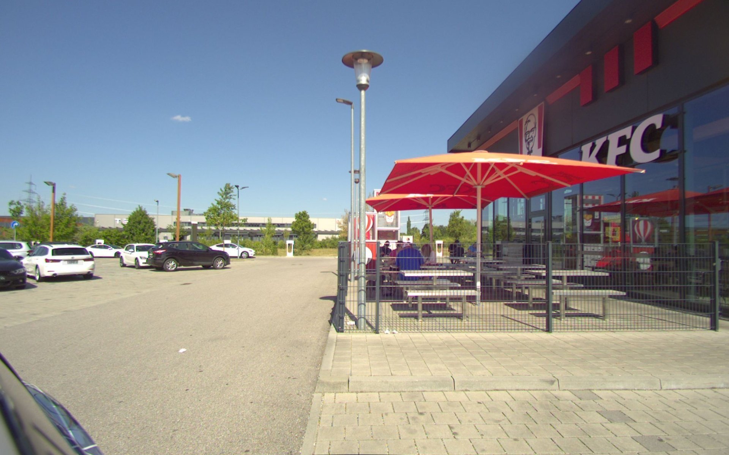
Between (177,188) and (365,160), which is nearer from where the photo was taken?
(365,160)

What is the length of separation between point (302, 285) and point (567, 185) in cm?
844

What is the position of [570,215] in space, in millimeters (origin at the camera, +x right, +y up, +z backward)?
(10775, 552, -19313)

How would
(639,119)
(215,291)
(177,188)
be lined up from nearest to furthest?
(639,119) < (215,291) < (177,188)

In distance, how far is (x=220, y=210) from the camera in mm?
30663

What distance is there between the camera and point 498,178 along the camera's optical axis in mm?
8956

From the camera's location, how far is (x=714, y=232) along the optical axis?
85.5 feet

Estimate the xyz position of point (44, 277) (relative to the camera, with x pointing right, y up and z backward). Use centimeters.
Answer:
(-1222, -196, -1476)

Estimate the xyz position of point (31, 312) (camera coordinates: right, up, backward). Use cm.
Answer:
(-749, -192, -866)

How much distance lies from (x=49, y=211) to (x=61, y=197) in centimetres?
190

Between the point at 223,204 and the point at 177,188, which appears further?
the point at 223,204

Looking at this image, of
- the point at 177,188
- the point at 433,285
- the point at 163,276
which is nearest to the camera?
the point at 433,285

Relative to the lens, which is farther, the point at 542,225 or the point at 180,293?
the point at 542,225

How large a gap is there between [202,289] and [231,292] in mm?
1936

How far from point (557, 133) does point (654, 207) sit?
5.28 metres

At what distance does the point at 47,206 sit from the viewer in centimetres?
3093

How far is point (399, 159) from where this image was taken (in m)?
5.89

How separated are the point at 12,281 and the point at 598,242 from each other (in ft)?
78.2

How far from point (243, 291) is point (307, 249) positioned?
33.3 metres

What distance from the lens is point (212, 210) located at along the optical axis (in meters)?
30.8

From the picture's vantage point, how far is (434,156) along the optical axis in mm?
6330

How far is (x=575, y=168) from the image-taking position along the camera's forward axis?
23.2 ft

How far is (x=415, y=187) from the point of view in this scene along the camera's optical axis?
9456mm
